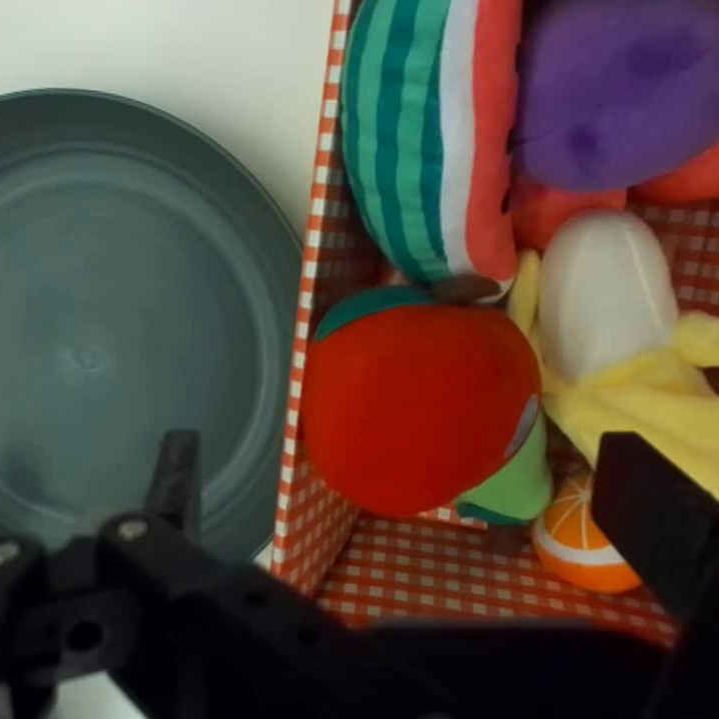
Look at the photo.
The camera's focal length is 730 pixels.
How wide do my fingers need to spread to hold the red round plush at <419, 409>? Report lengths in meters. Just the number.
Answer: 0.081
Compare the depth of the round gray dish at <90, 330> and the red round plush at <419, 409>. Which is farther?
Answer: round gray dish
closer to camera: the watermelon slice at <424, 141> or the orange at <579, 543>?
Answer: watermelon slice
